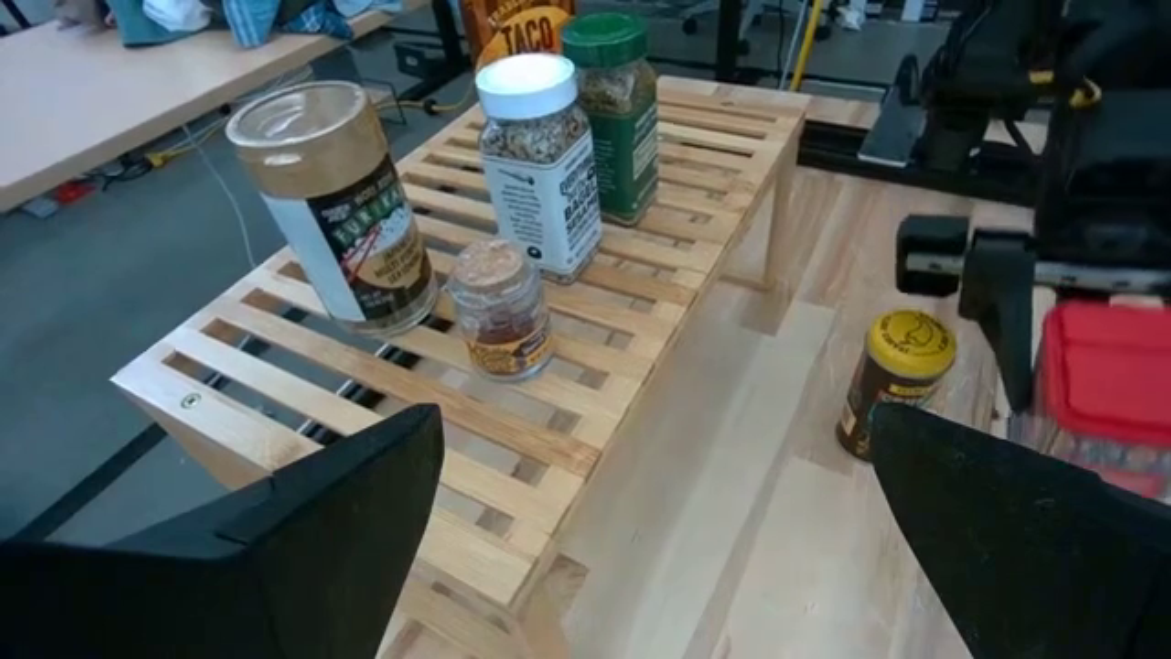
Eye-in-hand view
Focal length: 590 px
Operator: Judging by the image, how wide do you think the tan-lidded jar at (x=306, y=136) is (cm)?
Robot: 5.6 cm
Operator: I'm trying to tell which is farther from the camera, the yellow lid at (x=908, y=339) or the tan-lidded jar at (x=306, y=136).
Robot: the yellow lid
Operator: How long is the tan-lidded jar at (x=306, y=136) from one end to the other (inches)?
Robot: 4.8 in
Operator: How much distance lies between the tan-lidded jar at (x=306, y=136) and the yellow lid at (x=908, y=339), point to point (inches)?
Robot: 13.4 in
